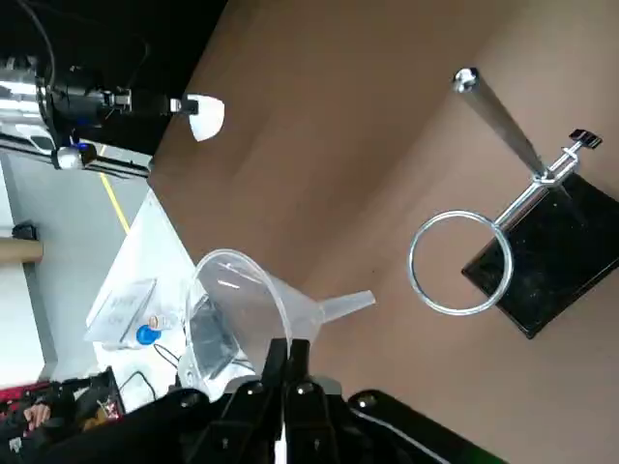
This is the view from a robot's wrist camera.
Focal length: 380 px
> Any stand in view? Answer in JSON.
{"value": true}
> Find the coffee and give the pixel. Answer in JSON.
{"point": null}
